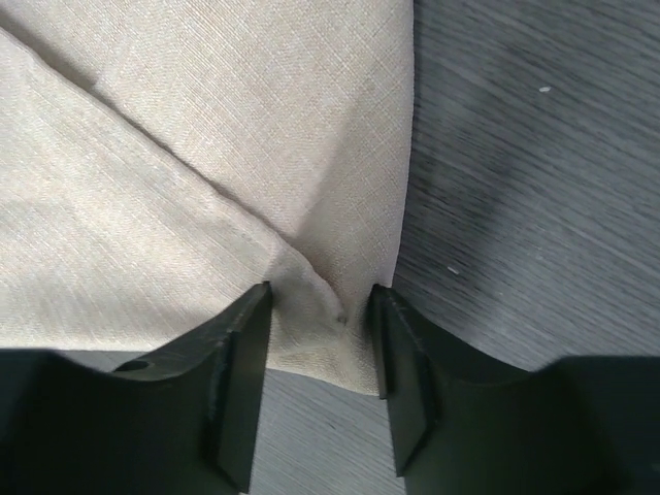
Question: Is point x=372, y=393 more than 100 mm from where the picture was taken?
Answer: Yes

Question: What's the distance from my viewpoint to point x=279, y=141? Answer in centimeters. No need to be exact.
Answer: 14 cm

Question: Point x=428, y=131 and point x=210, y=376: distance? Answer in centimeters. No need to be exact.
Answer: 10 cm

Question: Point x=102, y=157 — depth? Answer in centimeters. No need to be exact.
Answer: 17 cm

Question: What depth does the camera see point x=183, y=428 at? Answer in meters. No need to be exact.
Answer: 0.06 m

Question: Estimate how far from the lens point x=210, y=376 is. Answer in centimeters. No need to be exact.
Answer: 8 cm

